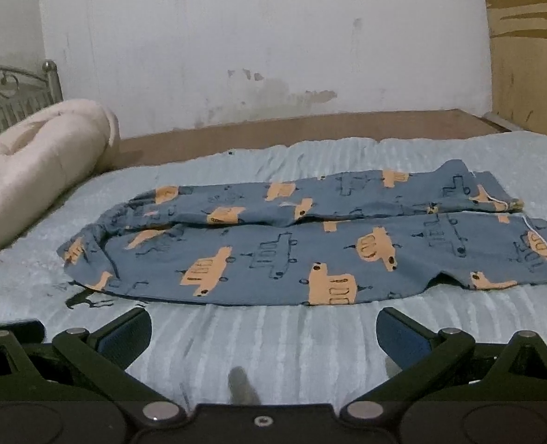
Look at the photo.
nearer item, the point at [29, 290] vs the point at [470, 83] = the point at [29, 290]
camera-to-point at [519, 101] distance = 1.032 m
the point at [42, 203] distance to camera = 0.652 m
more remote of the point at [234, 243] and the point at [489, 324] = the point at [234, 243]
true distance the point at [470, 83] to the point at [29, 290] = 1.705 m
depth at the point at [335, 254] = 0.349 m
